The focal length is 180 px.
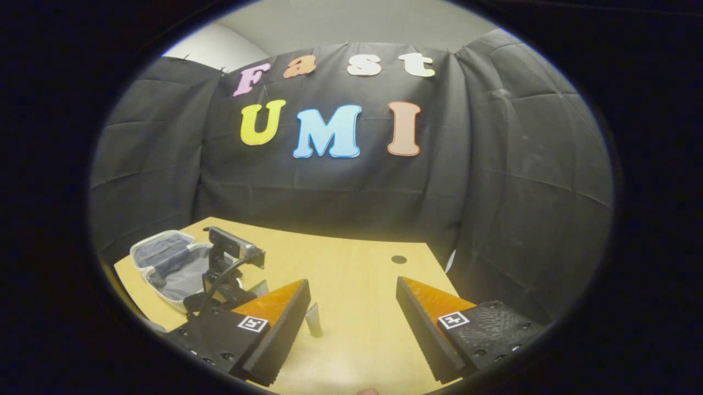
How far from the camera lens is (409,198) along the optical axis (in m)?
0.786

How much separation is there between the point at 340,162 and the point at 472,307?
31.00 inches

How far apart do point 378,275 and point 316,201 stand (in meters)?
0.515

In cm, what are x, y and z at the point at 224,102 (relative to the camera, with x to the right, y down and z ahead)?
(-91.9, -81.4, 78.0)

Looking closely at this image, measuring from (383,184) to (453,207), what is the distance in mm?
372

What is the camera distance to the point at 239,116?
2.629 feet

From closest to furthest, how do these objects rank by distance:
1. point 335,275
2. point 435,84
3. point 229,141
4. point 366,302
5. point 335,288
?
point 366,302
point 335,288
point 335,275
point 435,84
point 229,141

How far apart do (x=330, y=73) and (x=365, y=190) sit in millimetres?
771

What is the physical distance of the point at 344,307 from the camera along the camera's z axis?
1.111ft

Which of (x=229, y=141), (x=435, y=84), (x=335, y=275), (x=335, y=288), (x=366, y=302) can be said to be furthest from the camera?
(x=229, y=141)

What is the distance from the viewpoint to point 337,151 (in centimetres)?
78.2

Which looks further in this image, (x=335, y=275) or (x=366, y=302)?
(x=335, y=275)

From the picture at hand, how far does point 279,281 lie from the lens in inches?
16.12

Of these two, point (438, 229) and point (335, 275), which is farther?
point (438, 229)

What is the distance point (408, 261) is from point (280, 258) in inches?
16.98

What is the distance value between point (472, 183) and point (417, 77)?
2.242ft

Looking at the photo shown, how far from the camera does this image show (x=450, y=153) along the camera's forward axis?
27.61 inches

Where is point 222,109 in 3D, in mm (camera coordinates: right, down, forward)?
(-916, -744, 792)

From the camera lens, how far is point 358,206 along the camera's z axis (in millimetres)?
821

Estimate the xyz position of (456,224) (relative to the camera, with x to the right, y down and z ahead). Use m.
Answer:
(0.521, 0.128, 0.764)

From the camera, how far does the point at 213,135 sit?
83.1 centimetres

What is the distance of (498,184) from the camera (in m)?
0.520

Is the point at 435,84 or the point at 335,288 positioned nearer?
the point at 335,288
